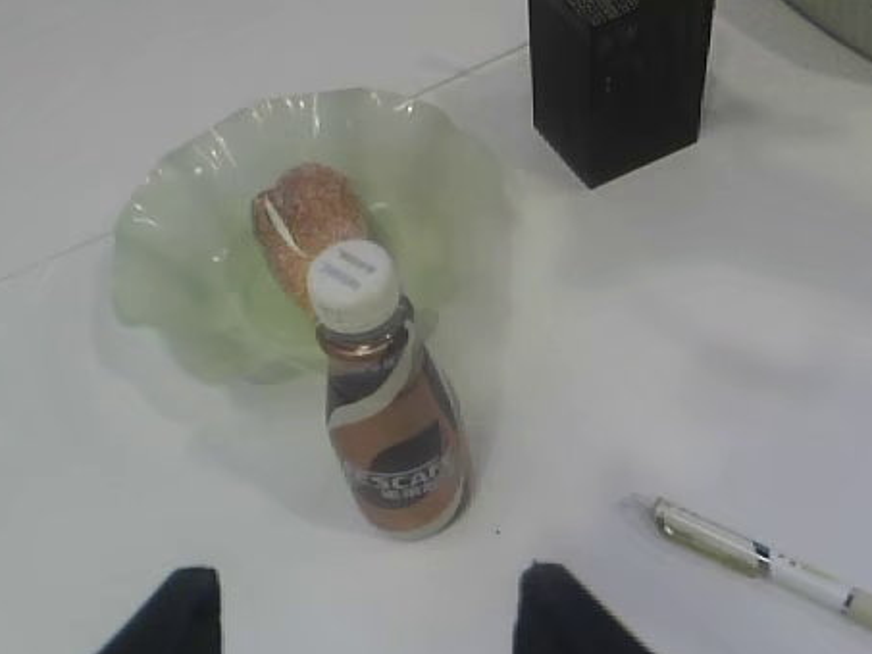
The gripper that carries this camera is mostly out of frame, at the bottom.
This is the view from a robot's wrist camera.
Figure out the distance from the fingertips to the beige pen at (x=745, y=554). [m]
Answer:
0.331 m, roughly.
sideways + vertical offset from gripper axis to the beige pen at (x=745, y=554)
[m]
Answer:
The sideways and vertical offset from the gripper's axis to the beige pen at (x=745, y=554) is 0.164 m to the right and 0.139 m down.
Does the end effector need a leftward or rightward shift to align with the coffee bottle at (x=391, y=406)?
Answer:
I'm going with right.
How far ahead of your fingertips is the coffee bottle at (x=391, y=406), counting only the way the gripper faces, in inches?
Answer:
9.4 in.
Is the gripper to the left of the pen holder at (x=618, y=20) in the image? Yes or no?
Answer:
yes
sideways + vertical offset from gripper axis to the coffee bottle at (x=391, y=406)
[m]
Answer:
It's 0.013 m to the right and 0.067 m down.
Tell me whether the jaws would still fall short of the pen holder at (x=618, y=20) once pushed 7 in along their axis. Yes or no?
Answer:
yes
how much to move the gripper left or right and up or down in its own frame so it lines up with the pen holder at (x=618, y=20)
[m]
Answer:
Aligning the claw with the pen holder at (x=618, y=20) in gripper coordinates takes 0.128 m to the right and 0.072 m up.
